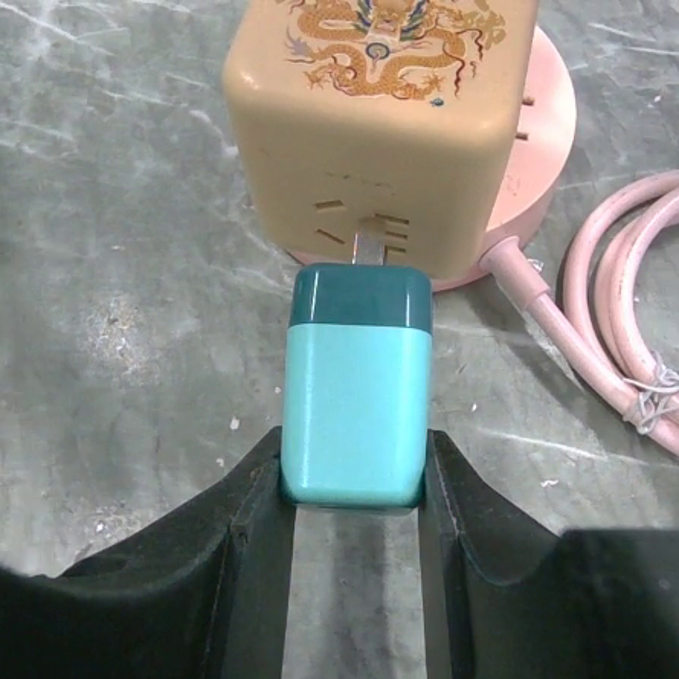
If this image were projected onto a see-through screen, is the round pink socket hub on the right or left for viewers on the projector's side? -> Right
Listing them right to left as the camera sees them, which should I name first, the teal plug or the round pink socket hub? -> The round pink socket hub
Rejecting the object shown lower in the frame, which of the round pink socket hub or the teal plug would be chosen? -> The round pink socket hub
